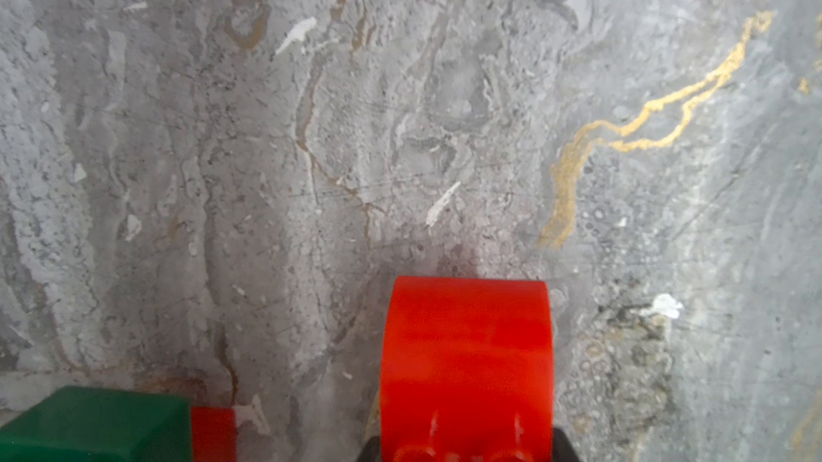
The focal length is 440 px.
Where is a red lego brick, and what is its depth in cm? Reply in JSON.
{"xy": [433, 389], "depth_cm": 7.5}
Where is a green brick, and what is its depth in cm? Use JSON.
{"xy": [94, 457], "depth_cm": 8.8}
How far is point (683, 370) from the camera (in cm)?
12.0
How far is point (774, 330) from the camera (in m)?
0.118
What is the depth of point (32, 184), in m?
0.120
